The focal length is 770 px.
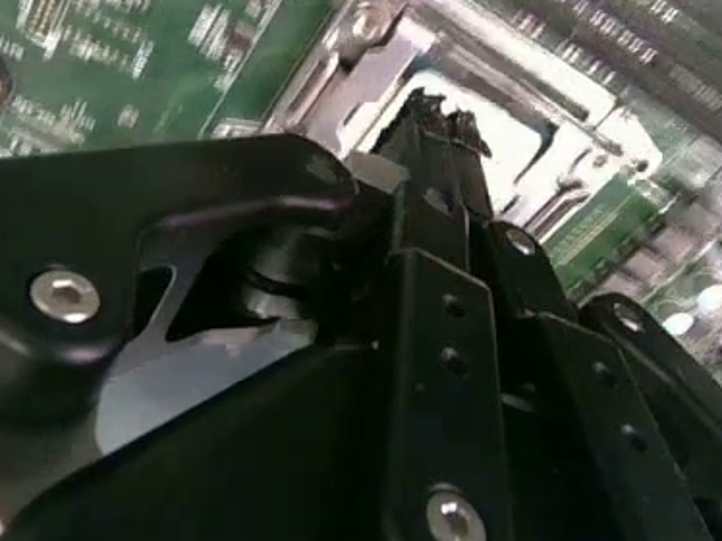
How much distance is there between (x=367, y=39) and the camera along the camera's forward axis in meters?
0.176

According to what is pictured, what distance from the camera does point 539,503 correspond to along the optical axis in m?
0.080

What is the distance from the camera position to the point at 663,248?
0.704 feet

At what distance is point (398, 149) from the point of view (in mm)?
144

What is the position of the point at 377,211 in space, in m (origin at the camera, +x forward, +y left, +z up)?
(0.120, -0.003, 0.009)

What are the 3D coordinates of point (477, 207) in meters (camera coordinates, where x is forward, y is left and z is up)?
(0.131, -0.020, 0.011)

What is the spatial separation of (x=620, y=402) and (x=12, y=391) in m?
0.065

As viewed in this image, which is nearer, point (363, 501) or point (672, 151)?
point (363, 501)

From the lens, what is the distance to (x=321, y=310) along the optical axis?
0.113m

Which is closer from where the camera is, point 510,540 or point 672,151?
point 510,540

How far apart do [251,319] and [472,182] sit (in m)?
0.051

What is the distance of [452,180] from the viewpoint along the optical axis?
131 mm

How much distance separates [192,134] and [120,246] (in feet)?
0.434

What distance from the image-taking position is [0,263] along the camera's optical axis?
0.232 ft

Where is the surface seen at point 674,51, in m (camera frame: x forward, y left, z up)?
(0.176, -0.075, 0.052)

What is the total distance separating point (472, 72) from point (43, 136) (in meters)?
0.119

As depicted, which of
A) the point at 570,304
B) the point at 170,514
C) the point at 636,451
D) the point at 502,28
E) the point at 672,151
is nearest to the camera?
the point at 170,514

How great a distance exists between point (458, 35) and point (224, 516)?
139 mm

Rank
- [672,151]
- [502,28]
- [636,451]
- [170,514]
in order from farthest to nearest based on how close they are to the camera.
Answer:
[672,151]
[502,28]
[636,451]
[170,514]

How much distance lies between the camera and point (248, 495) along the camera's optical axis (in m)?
0.067

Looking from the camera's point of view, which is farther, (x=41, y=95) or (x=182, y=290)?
(x=41, y=95)

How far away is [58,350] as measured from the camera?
0.067 metres

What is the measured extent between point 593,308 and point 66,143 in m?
0.155
